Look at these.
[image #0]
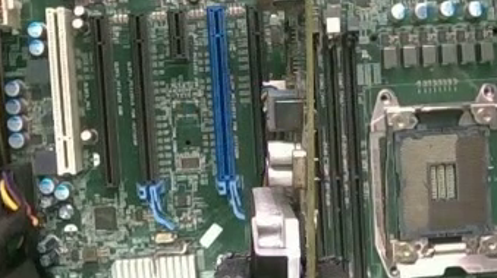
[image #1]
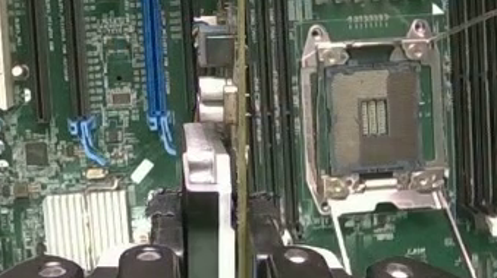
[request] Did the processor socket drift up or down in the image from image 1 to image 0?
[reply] Down.
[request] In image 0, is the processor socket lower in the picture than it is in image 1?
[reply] Yes.
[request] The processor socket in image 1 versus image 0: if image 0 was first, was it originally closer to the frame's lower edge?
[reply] Yes.
